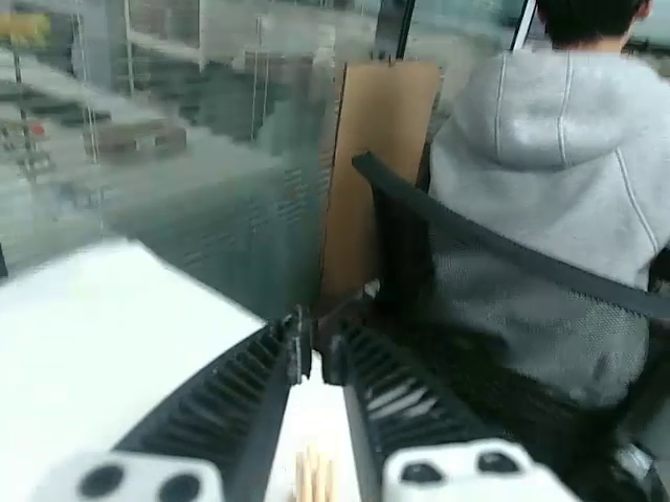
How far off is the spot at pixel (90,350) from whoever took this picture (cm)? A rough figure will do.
The camera is 51 centimeters from the spot at pixel (90,350).
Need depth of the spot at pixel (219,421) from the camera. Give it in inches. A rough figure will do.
Approximately 3 inches.
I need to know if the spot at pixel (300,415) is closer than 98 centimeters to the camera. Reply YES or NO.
YES
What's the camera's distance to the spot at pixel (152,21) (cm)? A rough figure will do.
I'd estimate 63 centimeters.
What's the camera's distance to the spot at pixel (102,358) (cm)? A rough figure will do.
Maybe 51 centimeters.
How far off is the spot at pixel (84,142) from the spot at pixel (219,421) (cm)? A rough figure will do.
Estimated: 65 centimeters.
